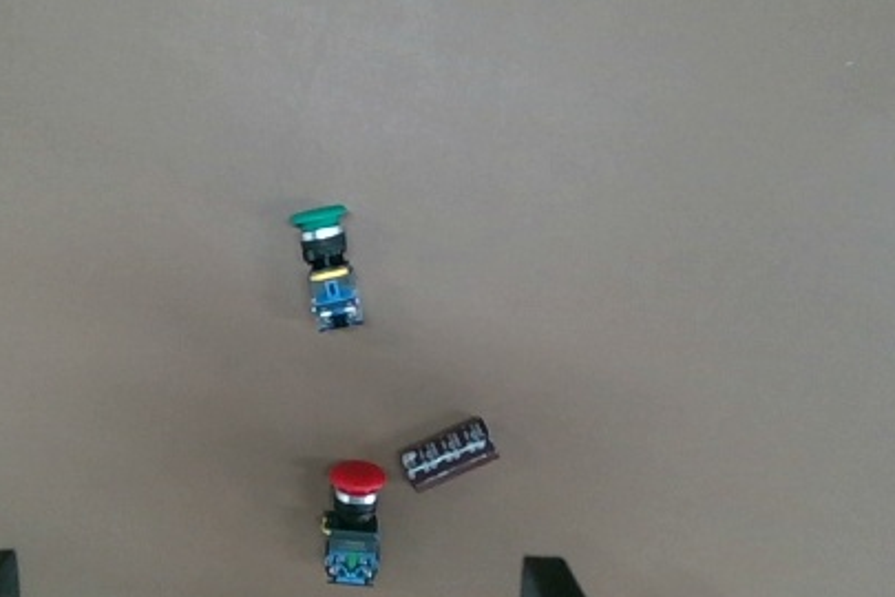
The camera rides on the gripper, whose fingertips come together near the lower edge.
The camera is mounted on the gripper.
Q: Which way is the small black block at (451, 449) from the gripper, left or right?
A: right
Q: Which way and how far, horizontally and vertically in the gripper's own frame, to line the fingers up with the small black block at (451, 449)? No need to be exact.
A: 9 centimeters to the right / 11 centimeters down
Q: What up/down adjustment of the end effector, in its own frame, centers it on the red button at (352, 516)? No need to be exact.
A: 15 centimeters down
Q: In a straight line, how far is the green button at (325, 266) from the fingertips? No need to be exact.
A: approx. 39 centimeters
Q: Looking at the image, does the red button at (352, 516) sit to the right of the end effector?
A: yes
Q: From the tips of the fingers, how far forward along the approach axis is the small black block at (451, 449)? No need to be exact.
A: approx. 39 centimeters
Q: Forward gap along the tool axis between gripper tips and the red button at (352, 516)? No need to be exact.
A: approx. 39 centimeters
